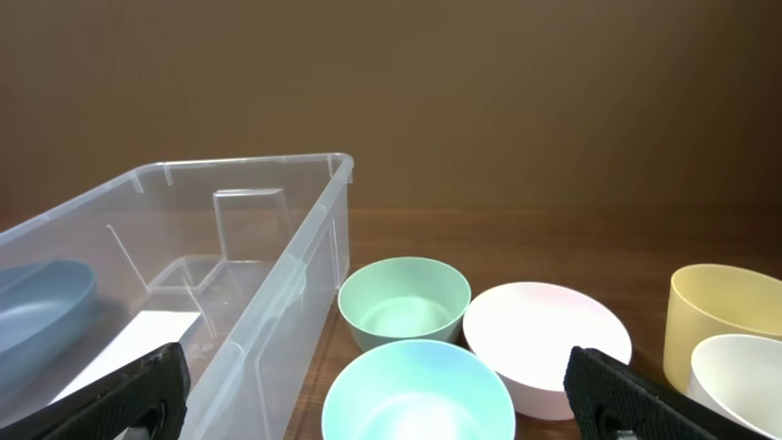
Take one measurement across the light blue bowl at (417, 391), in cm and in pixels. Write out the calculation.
Real size ≈ 11.6 cm
Edges: (330, 389), (505, 389)
Apparent size = 505 - 330 = 175 px
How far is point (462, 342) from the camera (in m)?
0.353
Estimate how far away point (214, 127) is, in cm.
62.9
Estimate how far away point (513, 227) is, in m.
0.553
